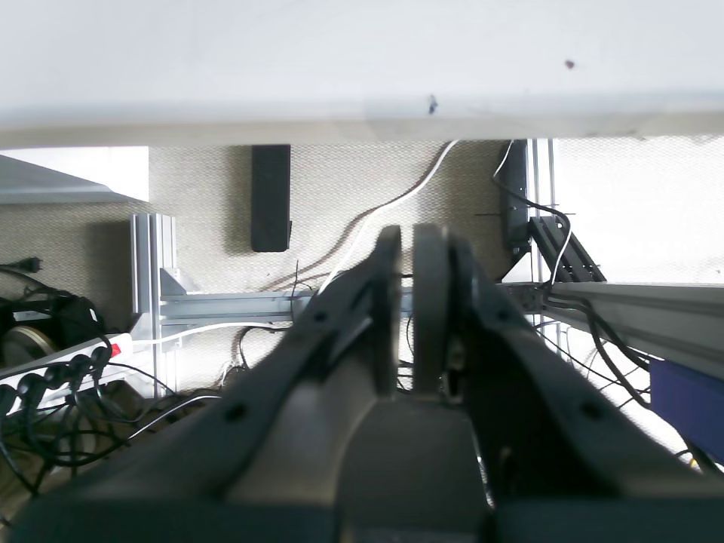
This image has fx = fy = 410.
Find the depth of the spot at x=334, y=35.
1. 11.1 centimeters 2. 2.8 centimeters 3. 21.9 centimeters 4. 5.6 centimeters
1. 11.1 centimeters
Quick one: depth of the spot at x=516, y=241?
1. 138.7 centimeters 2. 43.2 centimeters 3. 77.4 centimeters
3. 77.4 centimeters
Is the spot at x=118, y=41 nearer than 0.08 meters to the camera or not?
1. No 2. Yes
1. No
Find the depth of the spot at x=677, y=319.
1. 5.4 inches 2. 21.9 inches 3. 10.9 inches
3. 10.9 inches
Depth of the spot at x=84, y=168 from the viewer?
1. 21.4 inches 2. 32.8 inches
2. 32.8 inches
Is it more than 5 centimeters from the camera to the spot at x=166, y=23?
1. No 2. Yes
2. Yes
